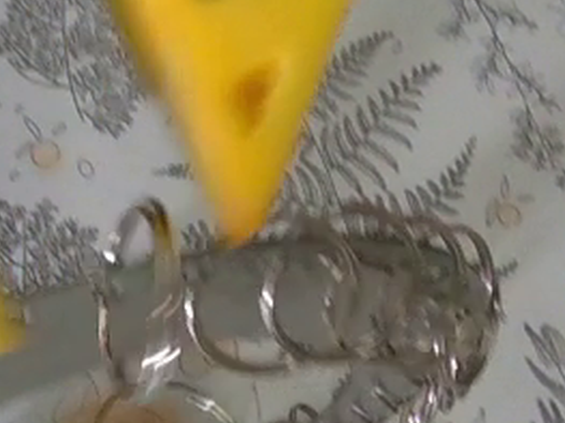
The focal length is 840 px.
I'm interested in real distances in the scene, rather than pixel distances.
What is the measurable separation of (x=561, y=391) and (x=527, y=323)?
2.1cm

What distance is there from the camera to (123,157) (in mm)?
258

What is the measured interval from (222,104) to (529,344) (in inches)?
7.70

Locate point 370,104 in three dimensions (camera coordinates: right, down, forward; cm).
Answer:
(2.8, -3.5, 27.9)

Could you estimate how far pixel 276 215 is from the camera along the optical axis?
0.254 metres

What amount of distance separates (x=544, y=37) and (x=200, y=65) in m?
0.249

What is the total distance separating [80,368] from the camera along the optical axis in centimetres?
22.6

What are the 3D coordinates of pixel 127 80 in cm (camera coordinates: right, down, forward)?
(-5.0, -4.2, 26.9)

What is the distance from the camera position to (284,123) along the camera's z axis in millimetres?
81

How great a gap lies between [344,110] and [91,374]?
0.117 m

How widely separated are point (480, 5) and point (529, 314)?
0.370 ft

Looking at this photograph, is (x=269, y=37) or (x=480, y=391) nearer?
(x=269, y=37)

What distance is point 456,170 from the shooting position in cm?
27.2

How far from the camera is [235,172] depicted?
0.079 meters

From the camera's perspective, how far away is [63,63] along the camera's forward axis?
0.883 ft

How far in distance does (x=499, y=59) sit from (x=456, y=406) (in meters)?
0.121

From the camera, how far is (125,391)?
0.225 metres

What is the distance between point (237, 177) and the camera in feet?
0.260

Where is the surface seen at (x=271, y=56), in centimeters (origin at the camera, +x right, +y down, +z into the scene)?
(-0.1, -1.4, 7.7)
